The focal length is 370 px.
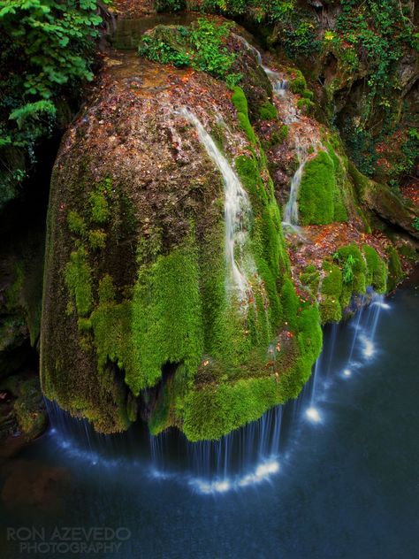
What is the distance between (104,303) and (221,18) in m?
8.80

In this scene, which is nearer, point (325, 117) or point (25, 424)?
point (25, 424)

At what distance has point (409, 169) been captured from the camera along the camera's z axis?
1419 cm

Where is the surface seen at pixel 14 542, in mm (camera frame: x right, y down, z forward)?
(-3145, 4243, 6020)

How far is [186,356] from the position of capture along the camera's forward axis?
6.10 meters

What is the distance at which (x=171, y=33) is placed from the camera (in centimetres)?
762

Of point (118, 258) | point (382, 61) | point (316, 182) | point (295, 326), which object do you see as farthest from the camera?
point (382, 61)

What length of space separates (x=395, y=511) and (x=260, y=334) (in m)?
3.76

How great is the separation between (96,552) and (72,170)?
611cm

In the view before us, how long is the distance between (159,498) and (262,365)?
3.00 metres

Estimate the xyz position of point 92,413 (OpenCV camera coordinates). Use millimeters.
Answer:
(-1980, 2264, 6309)

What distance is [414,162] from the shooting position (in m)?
14.4

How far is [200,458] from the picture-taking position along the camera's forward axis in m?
6.89

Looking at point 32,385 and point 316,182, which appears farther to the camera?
point 316,182

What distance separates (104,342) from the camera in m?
6.04

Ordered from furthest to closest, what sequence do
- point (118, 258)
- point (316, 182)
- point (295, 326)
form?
1. point (316, 182)
2. point (295, 326)
3. point (118, 258)

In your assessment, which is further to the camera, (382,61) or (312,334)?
(382,61)

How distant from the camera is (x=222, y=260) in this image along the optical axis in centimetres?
622

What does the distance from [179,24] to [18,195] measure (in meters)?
5.60

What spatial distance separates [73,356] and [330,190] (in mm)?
7614

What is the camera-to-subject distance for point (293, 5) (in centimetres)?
1134

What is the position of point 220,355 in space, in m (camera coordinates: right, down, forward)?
(0.18, 1.25, 6.19)

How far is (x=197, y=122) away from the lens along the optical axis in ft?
21.0
